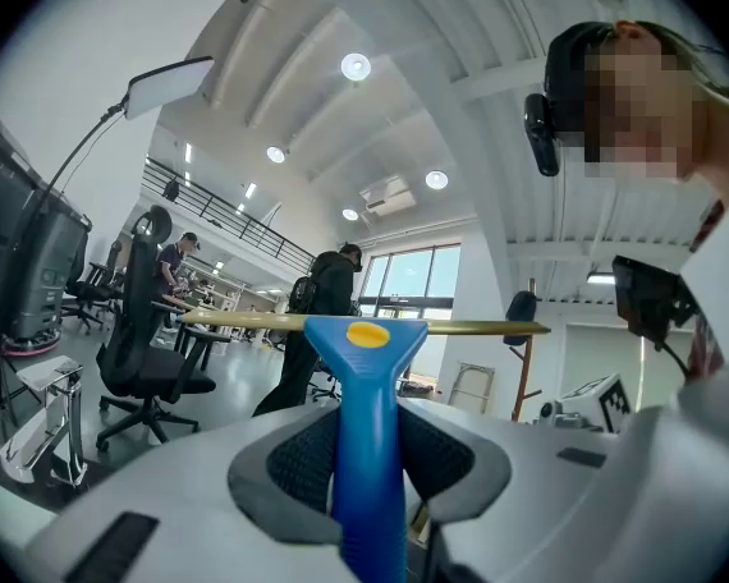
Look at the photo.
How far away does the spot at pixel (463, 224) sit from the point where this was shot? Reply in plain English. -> Depth: 16.0 feet.
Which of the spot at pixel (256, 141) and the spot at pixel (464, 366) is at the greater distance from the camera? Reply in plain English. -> The spot at pixel (256, 141) is the more distant one.
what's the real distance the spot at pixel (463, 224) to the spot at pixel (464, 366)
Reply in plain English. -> Somewhere around 12.2 feet.
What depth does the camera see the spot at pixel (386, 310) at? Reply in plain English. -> 19.7 feet, roughly.
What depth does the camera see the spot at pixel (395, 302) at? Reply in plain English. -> I'd estimate 19.2 feet.
